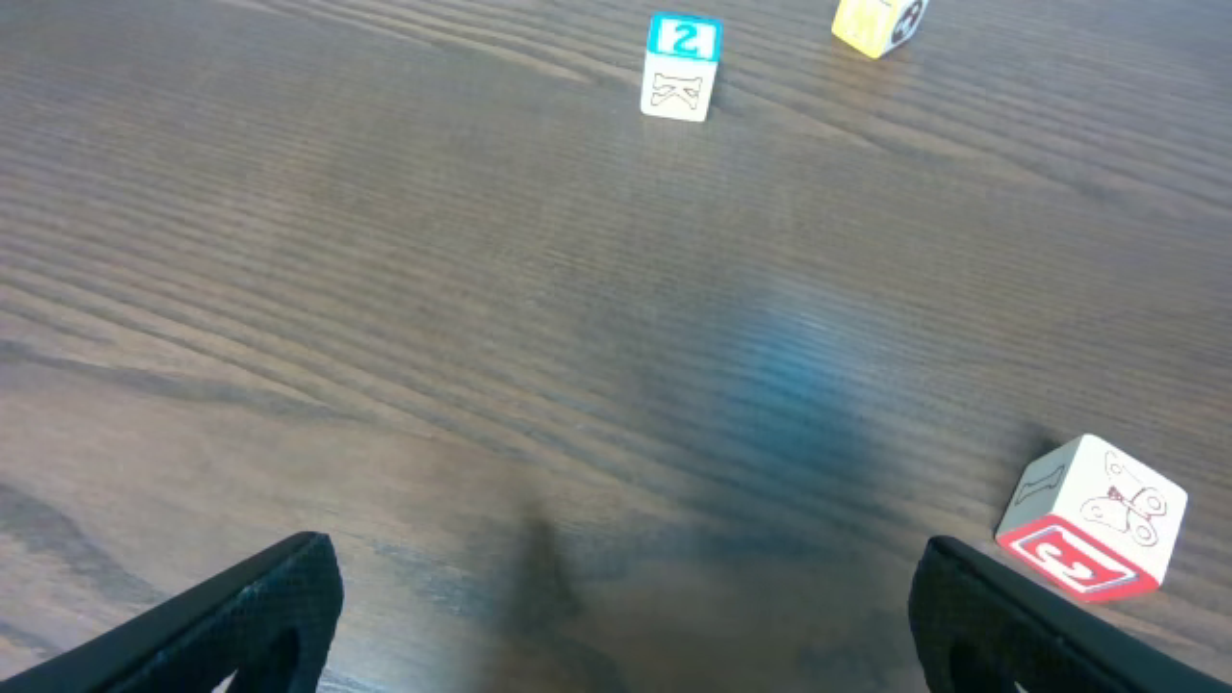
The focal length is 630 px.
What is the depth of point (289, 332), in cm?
21.1
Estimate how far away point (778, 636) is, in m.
0.173
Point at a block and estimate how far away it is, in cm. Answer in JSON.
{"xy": [1088, 528], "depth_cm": 16.2}
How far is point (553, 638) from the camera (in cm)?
16.9
